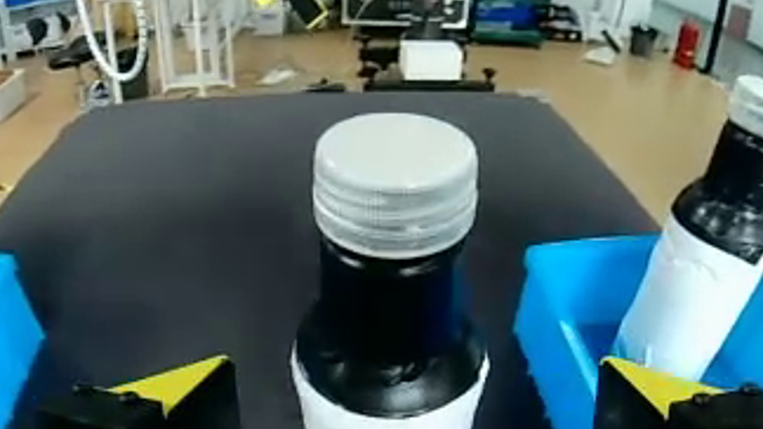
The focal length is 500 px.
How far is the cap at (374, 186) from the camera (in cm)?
11.4
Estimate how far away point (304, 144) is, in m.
0.54
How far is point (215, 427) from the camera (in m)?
0.09
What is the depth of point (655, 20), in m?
4.53
